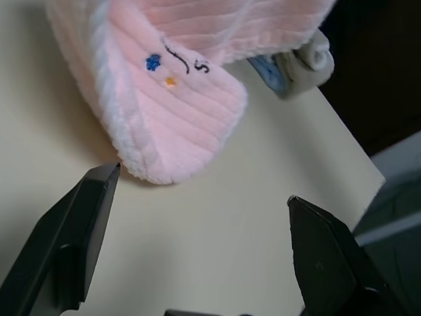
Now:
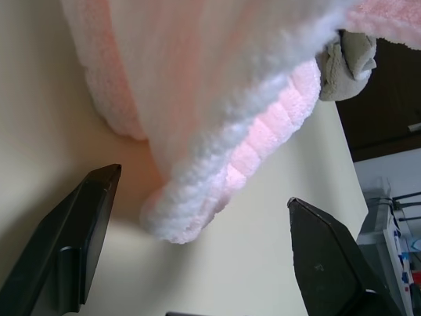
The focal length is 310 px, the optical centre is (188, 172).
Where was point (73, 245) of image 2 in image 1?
on the gripper
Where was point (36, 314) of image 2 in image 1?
on the gripper
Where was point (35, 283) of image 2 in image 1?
on the gripper
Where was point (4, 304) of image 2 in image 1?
on the gripper
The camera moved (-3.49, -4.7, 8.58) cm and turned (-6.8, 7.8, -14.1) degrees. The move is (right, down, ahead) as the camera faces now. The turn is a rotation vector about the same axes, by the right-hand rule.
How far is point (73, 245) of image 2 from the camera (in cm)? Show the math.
Match in image 1: it moves with the camera, so can't triangulate
Depth ≈ 7.4 cm
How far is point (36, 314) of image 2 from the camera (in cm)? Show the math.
Match in image 1: it moves with the camera, so can't triangulate
Depth ≈ 6.2 cm
